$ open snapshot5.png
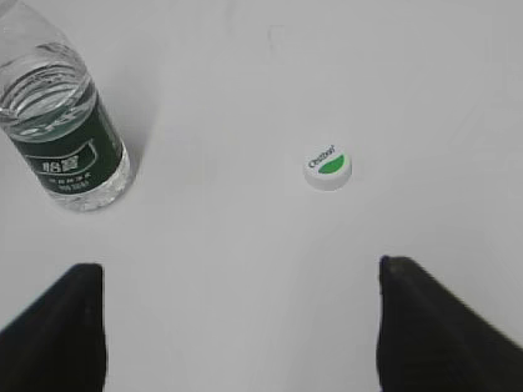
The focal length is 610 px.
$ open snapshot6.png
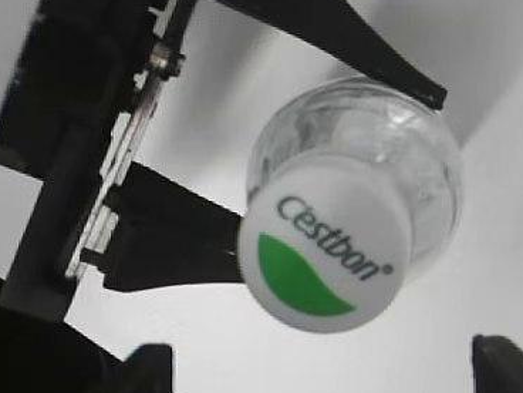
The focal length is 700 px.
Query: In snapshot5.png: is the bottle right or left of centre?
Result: Left
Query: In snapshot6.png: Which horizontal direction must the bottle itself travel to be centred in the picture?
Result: Left
